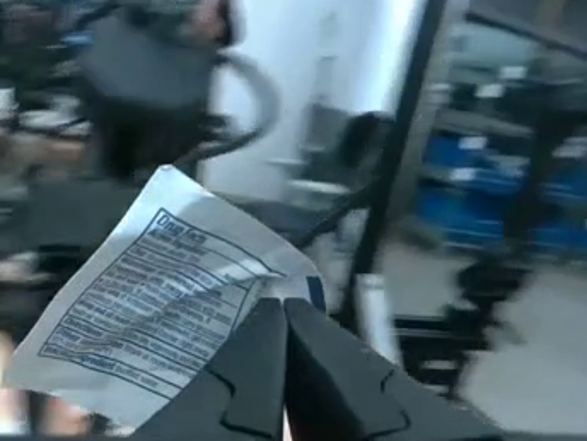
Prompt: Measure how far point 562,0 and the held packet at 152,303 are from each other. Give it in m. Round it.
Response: 6.01 m

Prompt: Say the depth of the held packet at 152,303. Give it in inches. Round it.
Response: 5 in

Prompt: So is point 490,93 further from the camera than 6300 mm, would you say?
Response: No

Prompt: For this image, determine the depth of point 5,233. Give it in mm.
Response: 2406 mm

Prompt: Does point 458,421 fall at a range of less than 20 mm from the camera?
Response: No

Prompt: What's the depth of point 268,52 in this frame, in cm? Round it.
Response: 448 cm

